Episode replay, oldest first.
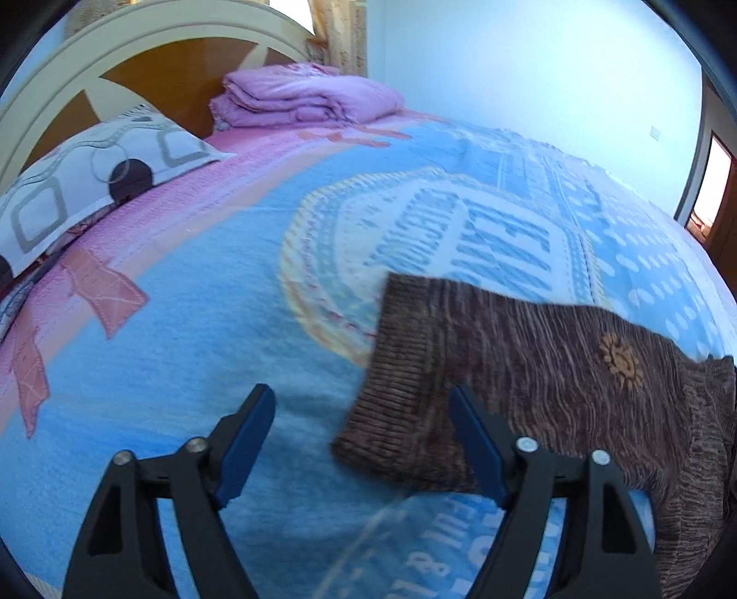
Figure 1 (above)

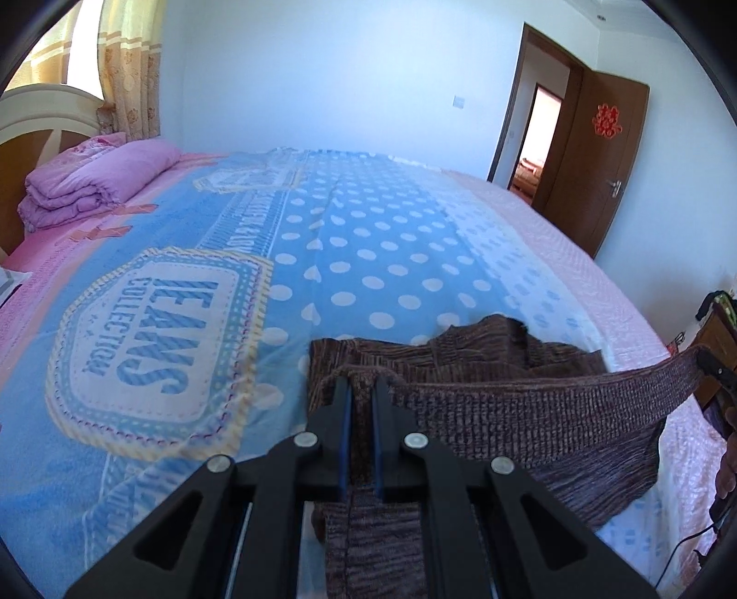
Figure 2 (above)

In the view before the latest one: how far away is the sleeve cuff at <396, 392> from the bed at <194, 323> Approximately 13.0 centimetres
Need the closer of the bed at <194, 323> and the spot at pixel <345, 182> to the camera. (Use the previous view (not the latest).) The bed at <194, 323>
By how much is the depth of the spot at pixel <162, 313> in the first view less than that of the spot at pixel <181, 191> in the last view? 41.6 centimetres
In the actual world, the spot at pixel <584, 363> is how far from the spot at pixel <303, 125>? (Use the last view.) Approximately 204.6 centimetres
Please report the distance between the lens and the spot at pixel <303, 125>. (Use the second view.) Approximately 162.1 centimetres
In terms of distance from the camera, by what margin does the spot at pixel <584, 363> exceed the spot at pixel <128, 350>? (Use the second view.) Approximately 7.0 centimetres
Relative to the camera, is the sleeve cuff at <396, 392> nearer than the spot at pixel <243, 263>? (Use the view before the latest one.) Yes
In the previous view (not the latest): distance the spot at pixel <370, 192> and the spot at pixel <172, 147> Approximately 34.8 centimetres
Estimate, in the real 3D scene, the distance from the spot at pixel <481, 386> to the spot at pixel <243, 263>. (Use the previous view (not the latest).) Approximately 18.4 centimetres
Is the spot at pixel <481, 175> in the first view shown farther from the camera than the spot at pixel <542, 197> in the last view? No
